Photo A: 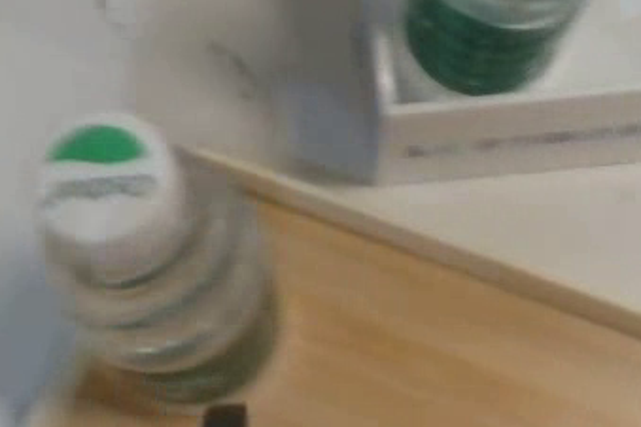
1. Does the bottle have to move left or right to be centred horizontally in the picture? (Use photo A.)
right
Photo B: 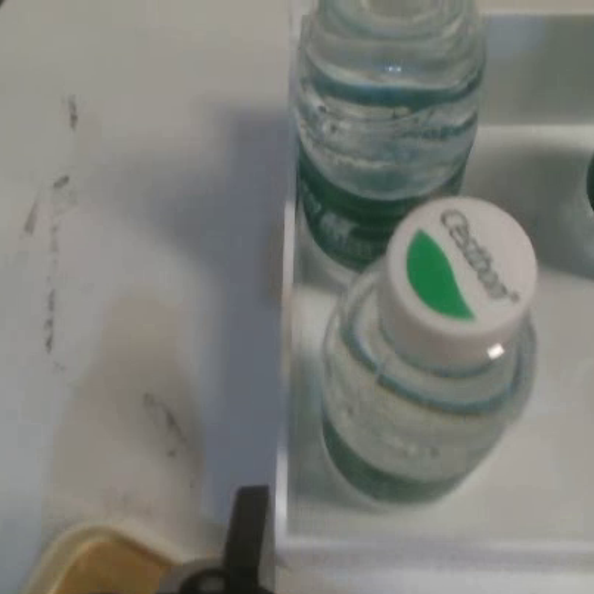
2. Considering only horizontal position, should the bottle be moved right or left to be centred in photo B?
left
